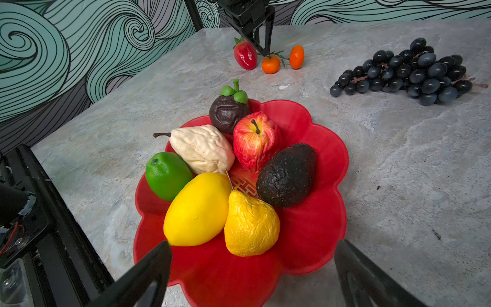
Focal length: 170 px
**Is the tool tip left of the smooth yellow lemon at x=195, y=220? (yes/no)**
No.

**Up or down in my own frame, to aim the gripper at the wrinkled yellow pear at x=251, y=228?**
Down.

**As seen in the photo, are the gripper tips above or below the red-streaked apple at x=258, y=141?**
Below.

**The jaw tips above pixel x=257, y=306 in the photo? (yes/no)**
Yes.

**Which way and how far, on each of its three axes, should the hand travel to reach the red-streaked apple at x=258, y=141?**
Right by 0.4 inches, up by 0.2 inches and forward by 4.8 inches.

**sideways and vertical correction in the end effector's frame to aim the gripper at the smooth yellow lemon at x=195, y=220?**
Left by 2.2 inches and down by 1.8 inches.

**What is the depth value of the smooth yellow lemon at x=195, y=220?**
6.7 inches.

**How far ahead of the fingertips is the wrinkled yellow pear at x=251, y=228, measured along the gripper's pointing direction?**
1.9 inches.

